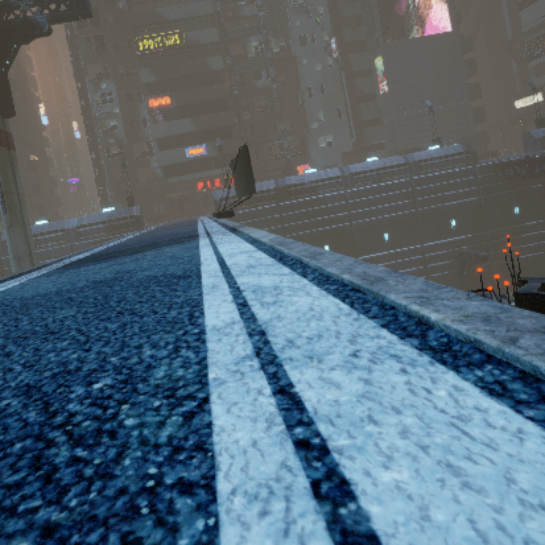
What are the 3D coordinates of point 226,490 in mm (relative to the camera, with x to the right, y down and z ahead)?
(-100, 434, 911)

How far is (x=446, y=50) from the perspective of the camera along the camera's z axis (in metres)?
48.5

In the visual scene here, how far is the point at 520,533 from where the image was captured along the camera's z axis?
737 mm

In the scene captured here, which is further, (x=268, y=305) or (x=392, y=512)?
(x=268, y=305)

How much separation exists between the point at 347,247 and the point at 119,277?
114 ft

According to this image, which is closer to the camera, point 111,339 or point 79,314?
point 111,339

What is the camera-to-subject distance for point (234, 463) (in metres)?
0.99

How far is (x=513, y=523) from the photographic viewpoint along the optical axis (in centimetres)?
76

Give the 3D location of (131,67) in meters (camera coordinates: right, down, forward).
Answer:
(-16.02, -23.20, 43.92)

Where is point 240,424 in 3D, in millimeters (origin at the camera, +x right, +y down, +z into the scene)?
(-90, 388, 1154)

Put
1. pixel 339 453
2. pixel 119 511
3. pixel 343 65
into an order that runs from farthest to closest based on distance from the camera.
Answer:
pixel 343 65
pixel 339 453
pixel 119 511

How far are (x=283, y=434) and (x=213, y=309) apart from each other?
1.40m

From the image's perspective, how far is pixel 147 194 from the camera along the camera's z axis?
152 ft

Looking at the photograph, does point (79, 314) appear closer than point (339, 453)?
No

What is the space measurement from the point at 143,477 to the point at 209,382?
473 mm

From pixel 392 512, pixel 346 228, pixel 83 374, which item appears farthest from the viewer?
pixel 346 228

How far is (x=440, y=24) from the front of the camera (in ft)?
167

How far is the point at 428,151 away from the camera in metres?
39.2

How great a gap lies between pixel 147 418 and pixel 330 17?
59895 mm

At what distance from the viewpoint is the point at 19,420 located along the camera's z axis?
1371 millimetres

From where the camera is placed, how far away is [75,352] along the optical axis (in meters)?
2.01

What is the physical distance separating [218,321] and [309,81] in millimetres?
51016

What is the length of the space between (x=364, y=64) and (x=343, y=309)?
55341mm
